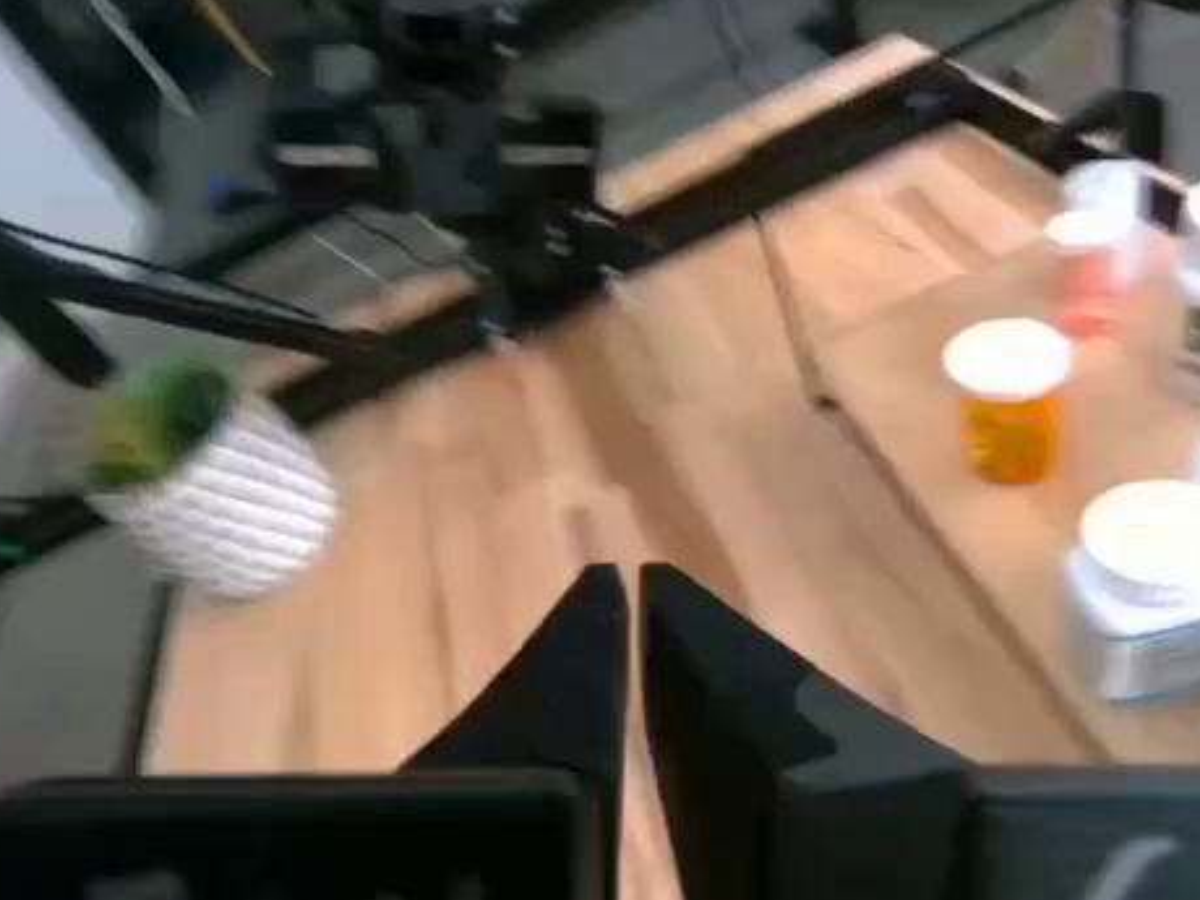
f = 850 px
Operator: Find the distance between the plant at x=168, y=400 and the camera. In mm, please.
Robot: 545 millimetres.
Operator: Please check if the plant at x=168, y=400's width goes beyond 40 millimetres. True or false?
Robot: True.
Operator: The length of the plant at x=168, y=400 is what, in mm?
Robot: 111 millimetres.
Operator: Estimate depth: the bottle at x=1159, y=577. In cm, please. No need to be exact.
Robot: 26 centimetres.
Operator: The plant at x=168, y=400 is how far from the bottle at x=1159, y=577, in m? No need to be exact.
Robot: 0.53 metres.
